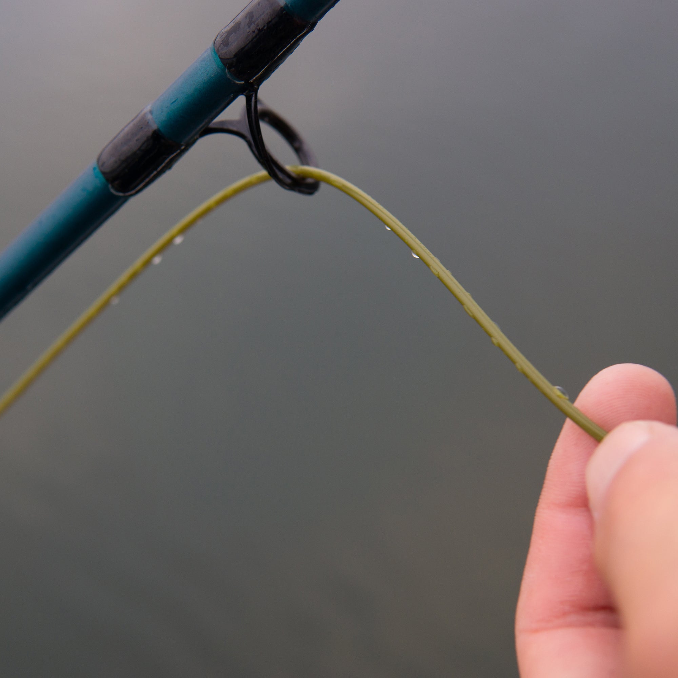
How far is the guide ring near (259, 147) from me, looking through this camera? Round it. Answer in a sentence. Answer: In this image, the depth of the guide ring near (259, 147) is roughly 8cm.
